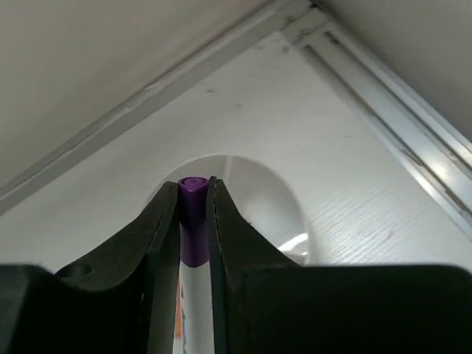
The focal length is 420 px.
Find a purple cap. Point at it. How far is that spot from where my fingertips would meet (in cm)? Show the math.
Where the fingertips would meet: at (196, 189), depth ≈ 14.9 cm
Purple cap: at (193, 188), depth ≈ 13.0 cm
Ahead = object depth - fingertip depth = 13.0 - 14.9 = -1.9 cm
Right of the fingertips ≈ 0.0 cm
Down from the fingertips ≈ -0.3 cm
Distance = √(ahead² + right² + down²) = √((-1.9)² + 0.0² + (-0.3)²) = 1.9 cm
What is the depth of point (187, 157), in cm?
47.4
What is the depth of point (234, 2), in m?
0.518
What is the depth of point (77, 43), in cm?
44.4
